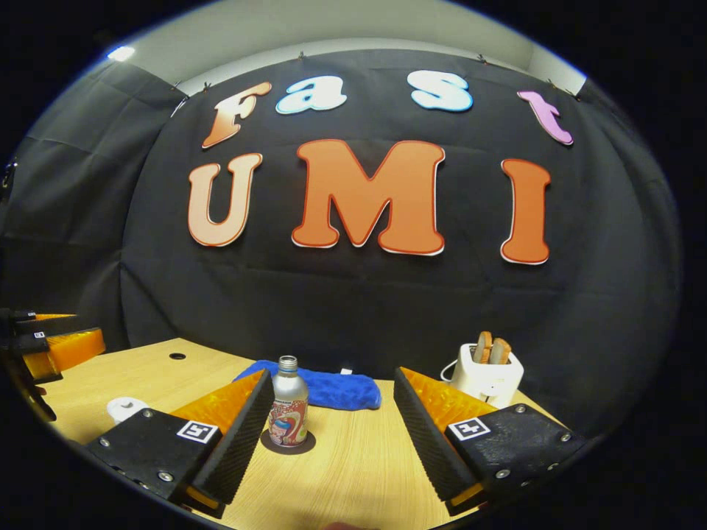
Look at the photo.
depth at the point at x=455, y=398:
10 cm
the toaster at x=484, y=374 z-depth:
31 cm
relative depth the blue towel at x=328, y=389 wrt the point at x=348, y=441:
15 cm
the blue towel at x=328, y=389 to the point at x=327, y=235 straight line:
40 cm
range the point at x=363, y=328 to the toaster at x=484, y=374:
32 cm
